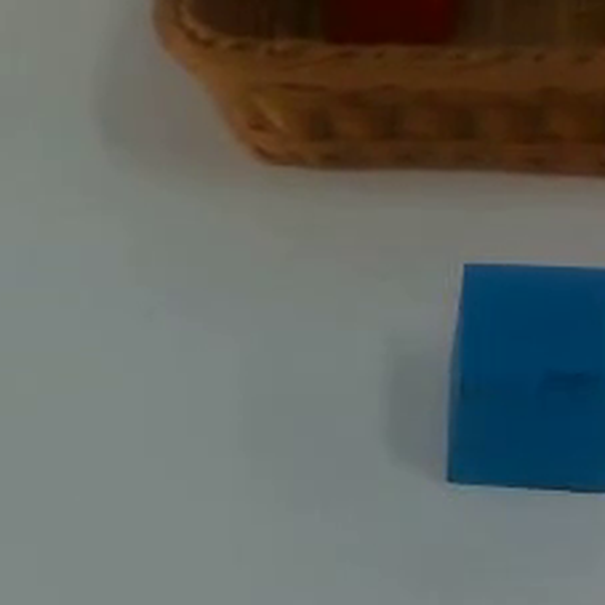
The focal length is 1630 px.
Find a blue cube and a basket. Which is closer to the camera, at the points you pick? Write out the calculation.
Blue cube: at (545, 345), depth ≈ 47.2 cm
Basket: at (550, 78), depth ≈ 53.4 cm
Depths: 47.2 < 53.4
Closer to the camera: blue cube
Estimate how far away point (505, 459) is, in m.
0.492
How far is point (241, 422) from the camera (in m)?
0.528
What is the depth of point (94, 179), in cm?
61.2
